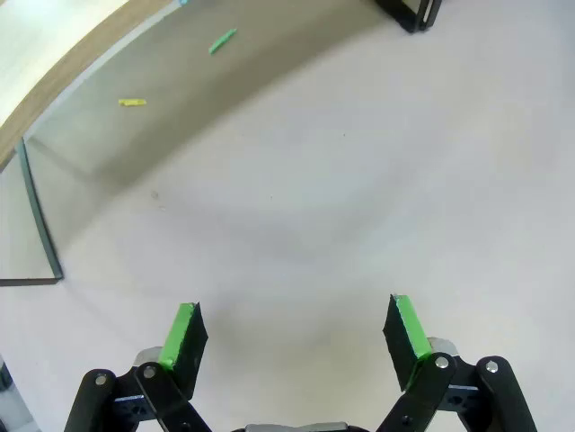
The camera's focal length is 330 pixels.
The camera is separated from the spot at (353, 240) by 233 millimetres.
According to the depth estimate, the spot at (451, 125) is 230 millimetres from the camera.
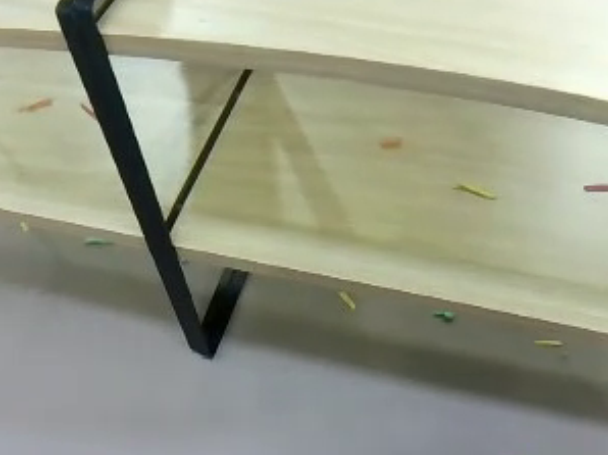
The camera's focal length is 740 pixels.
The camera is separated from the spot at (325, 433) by 577 millimetres.
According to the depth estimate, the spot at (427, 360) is 610 millimetres from the camera.
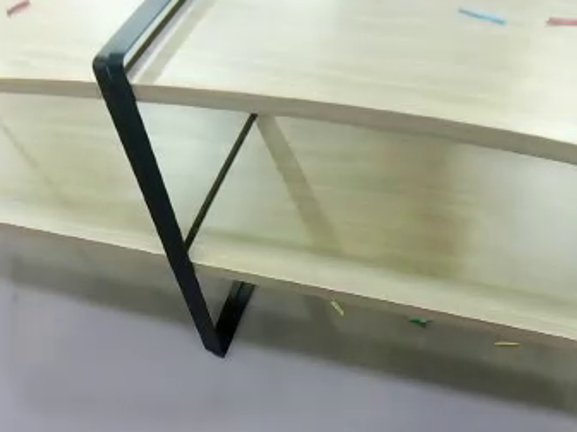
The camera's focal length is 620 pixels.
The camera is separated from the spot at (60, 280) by 710 millimetres.
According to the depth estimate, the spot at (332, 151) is 572 millimetres from the camera.
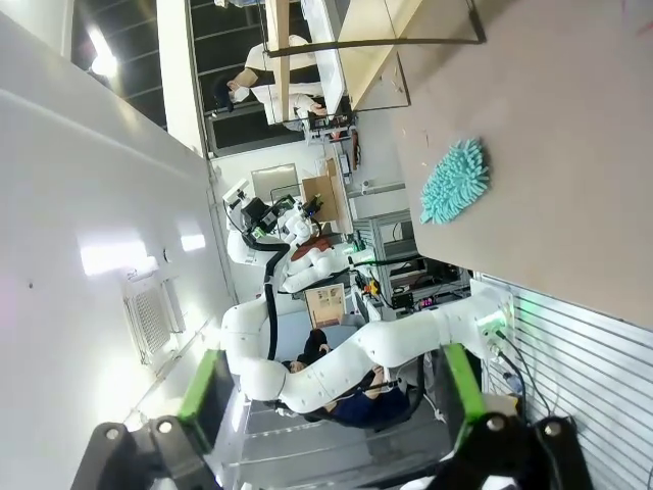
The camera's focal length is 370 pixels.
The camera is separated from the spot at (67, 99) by 2084 millimetres.
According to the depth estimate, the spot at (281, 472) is 3298 millimetres from the camera.
